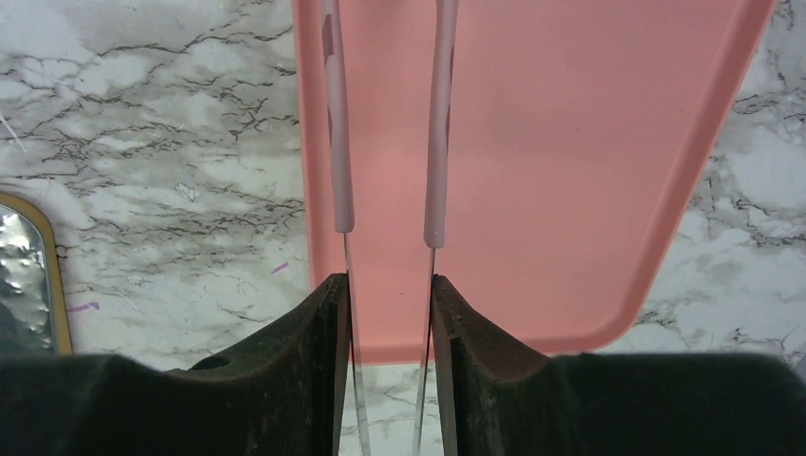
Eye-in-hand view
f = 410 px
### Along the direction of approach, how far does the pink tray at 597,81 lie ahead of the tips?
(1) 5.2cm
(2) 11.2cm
(2) 11.2cm

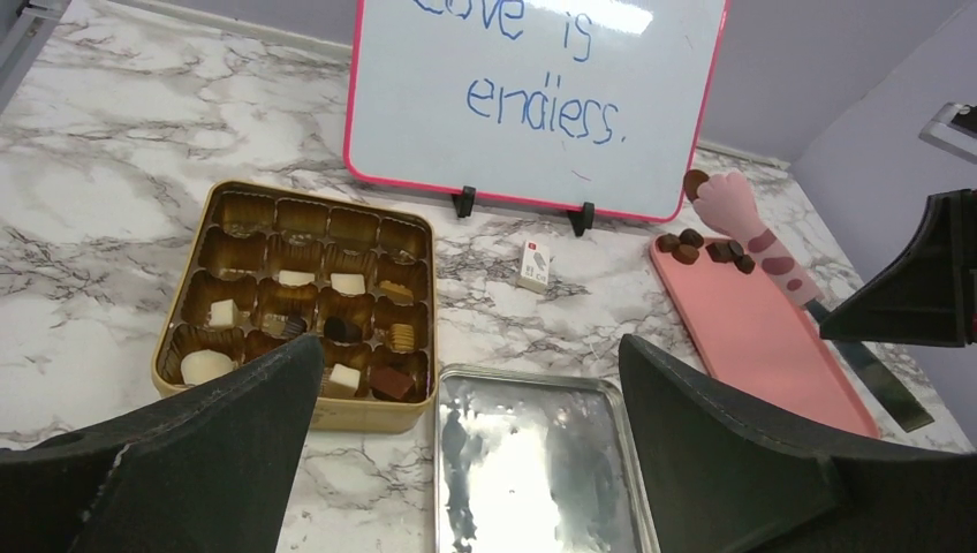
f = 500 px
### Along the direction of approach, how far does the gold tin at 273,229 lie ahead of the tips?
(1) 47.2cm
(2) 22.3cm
(2) 22.3cm

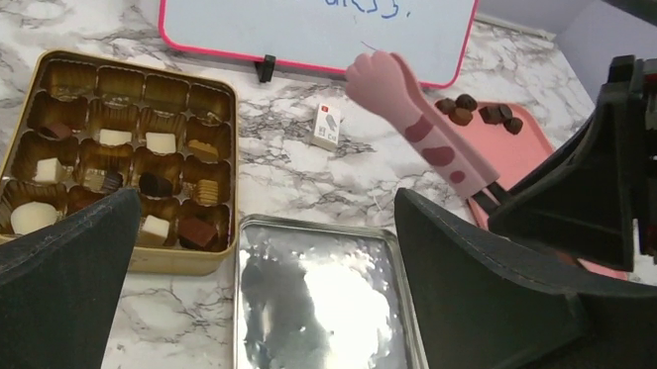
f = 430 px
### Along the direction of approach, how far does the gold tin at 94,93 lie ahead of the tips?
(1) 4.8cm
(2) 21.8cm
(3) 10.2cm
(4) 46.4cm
(2) 21.8cm

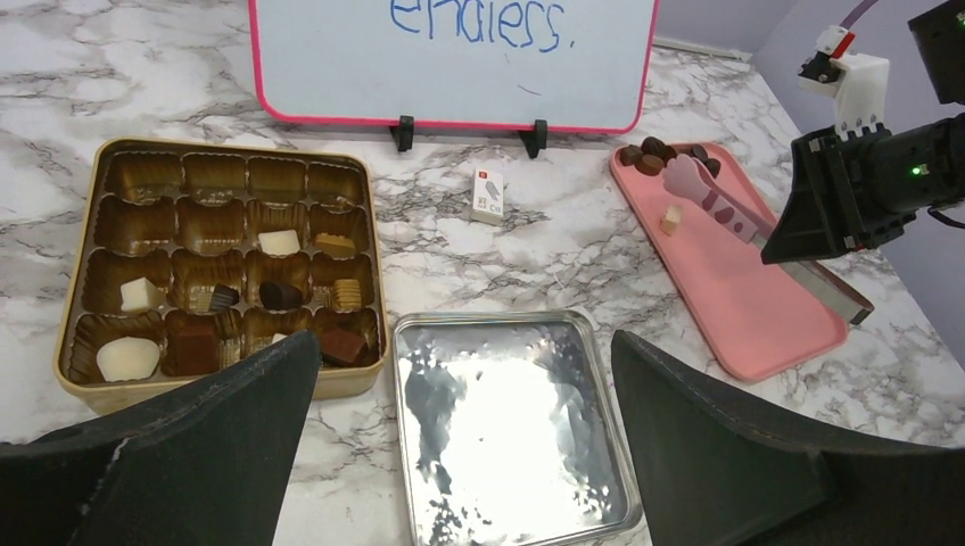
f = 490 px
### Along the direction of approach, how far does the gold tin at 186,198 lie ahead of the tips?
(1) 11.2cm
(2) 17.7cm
(2) 17.7cm

